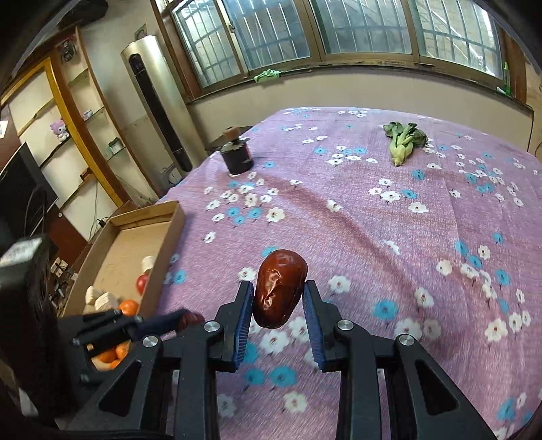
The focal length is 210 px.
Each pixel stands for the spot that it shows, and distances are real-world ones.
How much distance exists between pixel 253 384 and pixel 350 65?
136.9 cm

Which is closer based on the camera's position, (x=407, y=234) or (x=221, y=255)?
(x=407, y=234)

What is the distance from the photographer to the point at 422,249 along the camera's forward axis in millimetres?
184

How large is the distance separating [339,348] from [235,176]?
376 millimetres

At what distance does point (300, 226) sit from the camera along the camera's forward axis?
0.855 ft

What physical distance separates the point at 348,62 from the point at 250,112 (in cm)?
88.1

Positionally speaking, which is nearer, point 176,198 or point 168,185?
point 176,198

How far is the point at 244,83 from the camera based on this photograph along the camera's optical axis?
127.8 cm

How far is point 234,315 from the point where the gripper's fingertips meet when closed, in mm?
45

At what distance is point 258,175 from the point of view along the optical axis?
1.211 feet

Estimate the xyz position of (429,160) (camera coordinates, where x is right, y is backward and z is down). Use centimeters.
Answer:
(27.2, -28.2, -13.0)

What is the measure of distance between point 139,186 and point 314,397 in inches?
90.19

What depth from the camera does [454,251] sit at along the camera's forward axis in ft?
0.54

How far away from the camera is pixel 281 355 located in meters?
0.16

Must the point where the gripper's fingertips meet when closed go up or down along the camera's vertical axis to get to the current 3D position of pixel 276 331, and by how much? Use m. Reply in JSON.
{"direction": "down", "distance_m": 0.055}

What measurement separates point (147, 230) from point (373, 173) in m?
0.41

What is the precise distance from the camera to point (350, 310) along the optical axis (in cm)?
17.4

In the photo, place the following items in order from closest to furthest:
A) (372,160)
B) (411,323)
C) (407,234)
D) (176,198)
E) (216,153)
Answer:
(411,323) < (407,234) < (372,160) < (176,198) < (216,153)

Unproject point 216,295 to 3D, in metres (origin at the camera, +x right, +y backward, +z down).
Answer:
(-0.069, -0.226, 0.071)

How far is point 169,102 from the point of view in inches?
55.77

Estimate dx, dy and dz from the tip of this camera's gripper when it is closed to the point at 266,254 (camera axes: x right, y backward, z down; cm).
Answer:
(-1.3, -11.8, -1.2)

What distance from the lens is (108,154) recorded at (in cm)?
139.7

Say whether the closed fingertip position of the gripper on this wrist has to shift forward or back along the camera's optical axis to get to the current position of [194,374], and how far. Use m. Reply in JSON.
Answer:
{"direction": "back", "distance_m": 0.077}

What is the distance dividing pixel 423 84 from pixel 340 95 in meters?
0.53

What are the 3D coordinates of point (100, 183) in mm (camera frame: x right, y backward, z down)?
(-1709, -1442, -485)

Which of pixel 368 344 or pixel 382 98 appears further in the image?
pixel 382 98

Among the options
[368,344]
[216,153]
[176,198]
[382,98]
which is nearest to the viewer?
[368,344]
